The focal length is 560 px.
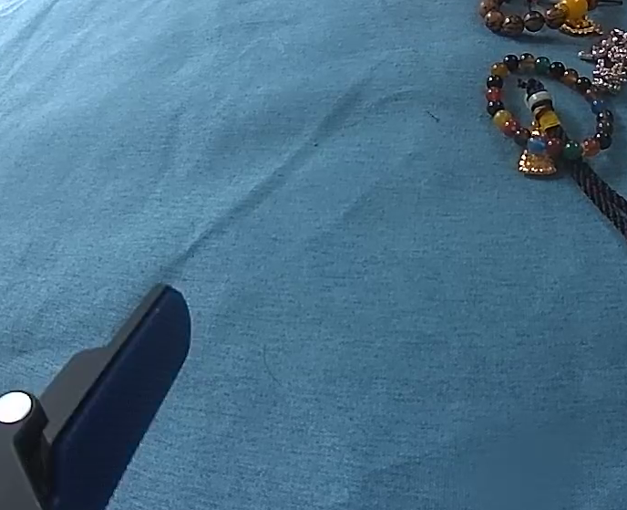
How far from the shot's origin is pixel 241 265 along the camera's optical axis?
223mm

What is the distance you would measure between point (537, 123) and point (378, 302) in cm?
10.1

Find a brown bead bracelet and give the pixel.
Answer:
(542, 0)

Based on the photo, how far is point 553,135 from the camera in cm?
20.7

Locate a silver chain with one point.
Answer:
(624,61)

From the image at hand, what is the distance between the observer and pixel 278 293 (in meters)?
0.214

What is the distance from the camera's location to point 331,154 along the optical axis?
24.0cm

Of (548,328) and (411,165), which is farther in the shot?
(411,165)

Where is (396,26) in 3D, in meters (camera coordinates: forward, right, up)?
(0.277, 0.043, 0.120)

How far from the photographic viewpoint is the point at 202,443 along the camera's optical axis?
191 mm

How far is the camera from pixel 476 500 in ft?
0.516

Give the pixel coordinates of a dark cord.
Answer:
(547,114)

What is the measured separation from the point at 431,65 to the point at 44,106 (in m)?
0.240

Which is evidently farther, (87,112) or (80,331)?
(87,112)

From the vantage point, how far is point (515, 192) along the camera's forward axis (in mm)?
206

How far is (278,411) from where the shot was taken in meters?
0.190

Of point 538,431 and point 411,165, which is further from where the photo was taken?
point 411,165

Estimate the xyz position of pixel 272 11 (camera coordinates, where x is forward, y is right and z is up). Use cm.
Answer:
(31.4, -2.9, 14.4)

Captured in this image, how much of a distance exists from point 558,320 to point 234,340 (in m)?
0.116

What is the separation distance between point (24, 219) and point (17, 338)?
67 mm
